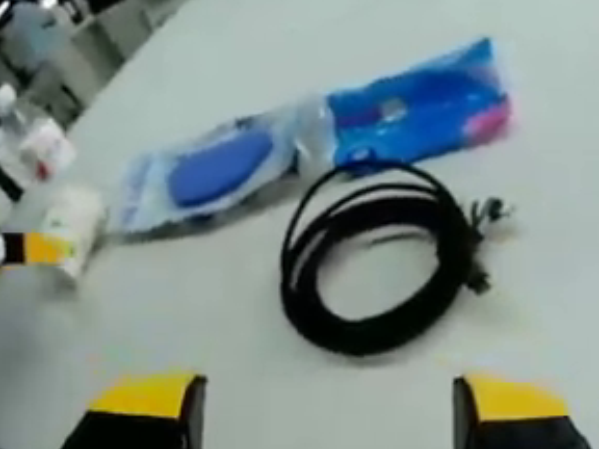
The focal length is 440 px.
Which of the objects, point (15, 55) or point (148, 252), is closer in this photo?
point (148, 252)

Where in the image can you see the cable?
[379, 252]

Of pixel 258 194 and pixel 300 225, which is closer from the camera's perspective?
pixel 300 225

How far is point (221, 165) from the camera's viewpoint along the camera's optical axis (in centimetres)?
37.2

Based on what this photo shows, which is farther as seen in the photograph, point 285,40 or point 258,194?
point 285,40

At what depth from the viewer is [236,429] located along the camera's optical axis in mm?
210

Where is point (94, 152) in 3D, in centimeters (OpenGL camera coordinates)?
(-31.4, 10.2, -61.5)

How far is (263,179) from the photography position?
0.332 m

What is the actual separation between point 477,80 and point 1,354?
511 millimetres

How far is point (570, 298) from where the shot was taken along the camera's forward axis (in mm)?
168

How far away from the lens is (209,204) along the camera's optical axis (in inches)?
13.72

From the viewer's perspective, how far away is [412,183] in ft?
0.827

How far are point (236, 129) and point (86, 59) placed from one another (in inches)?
145.18

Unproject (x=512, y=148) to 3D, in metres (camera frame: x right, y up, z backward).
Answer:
(0.128, 0.043, -0.240)

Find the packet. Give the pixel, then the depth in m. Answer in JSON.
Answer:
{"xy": [317, 131], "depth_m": 0.308}

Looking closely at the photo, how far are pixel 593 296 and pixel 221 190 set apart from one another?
27.3cm

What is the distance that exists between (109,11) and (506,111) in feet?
11.813

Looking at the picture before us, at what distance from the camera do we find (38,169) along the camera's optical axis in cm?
42.2

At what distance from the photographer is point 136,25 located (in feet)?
10.051
